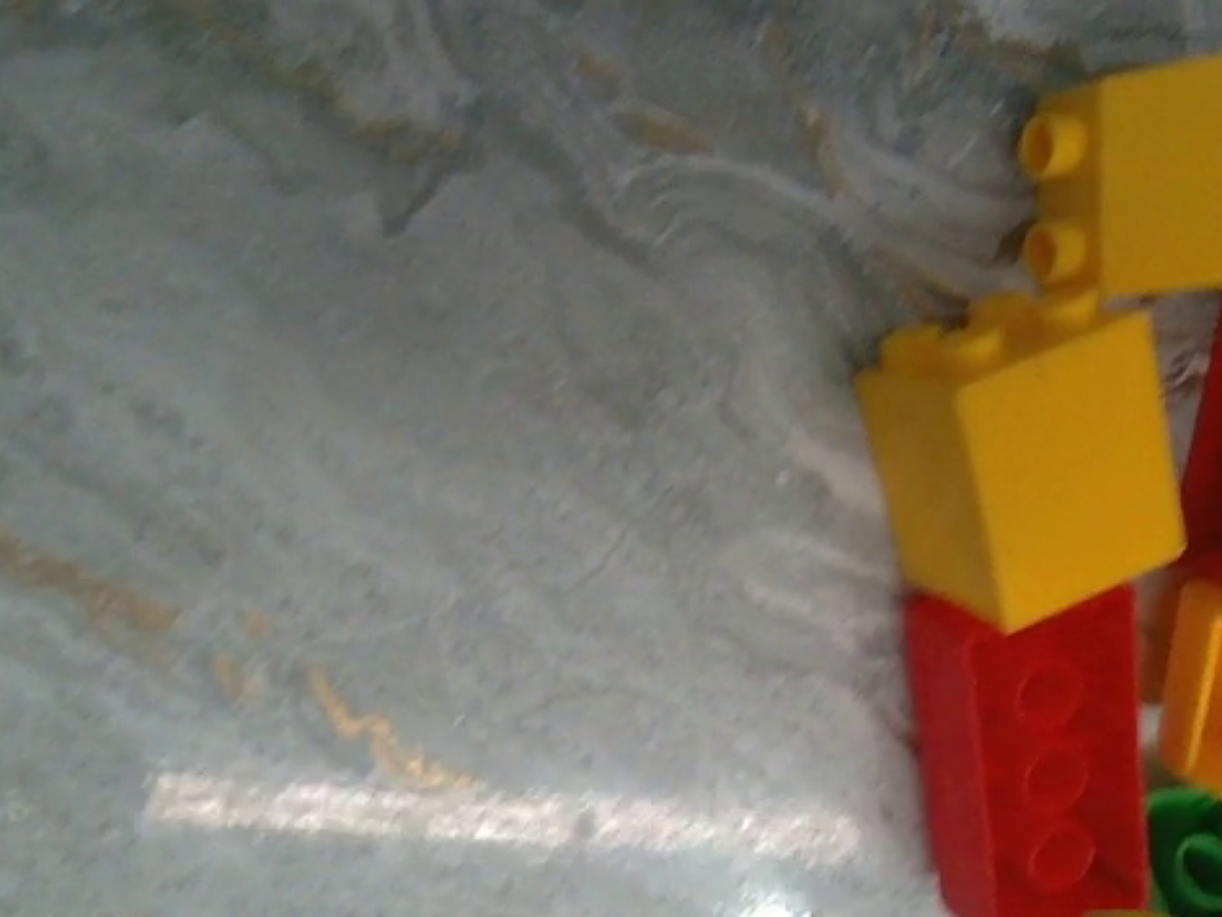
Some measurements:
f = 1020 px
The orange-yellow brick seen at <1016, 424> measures 4 cm across.
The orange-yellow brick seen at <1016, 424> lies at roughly 14 cm from the camera.
